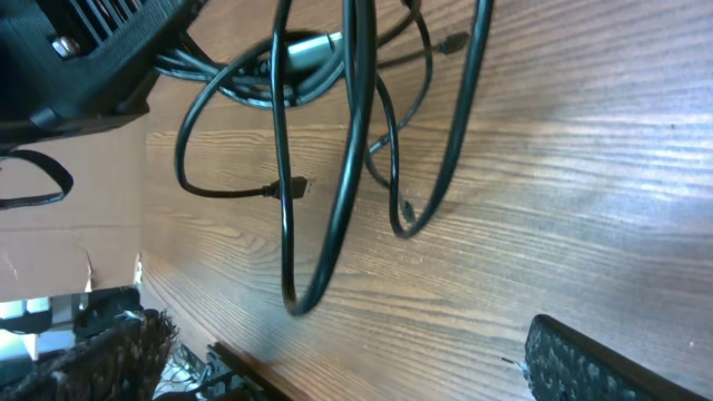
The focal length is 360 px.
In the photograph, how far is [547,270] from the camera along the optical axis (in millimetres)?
276

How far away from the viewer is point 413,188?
14.06 inches

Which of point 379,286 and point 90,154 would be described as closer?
point 379,286

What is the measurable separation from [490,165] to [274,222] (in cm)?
31.4

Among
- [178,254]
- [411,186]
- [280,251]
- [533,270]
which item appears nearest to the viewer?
[533,270]

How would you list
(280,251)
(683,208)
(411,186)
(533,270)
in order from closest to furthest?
(683,208) → (533,270) → (411,186) → (280,251)

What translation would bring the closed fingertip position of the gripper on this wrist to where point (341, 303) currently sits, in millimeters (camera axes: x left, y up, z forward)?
(14, -89, 331)

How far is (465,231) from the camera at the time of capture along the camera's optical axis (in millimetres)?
321

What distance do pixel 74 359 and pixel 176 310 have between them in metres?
0.779

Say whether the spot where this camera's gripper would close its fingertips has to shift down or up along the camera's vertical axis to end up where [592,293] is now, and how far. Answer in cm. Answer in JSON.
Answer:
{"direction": "down", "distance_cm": 3.3}

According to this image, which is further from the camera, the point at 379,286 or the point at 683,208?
the point at 379,286

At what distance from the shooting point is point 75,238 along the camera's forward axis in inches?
31.57

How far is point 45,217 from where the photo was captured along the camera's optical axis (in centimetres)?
76.5

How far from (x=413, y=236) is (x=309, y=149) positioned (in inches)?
7.33

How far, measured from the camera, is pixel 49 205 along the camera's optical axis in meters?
0.769

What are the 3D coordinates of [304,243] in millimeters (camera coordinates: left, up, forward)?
(63, -58, 469)

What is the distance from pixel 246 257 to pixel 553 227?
43.7 cm

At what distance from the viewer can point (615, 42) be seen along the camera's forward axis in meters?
0.247

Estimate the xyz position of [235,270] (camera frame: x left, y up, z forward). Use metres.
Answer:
(0.192, -0.117, 0.588)

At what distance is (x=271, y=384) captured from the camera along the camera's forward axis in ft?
1.702

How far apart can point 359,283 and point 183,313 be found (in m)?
0.495

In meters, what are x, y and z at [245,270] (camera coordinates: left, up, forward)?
(0.169, -0.112, 0.566)

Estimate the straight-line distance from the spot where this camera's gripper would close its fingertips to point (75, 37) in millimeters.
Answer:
142

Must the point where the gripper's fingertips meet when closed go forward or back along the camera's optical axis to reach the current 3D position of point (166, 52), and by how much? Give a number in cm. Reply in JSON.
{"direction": "forward", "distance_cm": 5.2}

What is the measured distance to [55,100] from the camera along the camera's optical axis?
12.9cm

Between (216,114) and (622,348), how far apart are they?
0.625m

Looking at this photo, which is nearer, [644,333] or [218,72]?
[218,72]
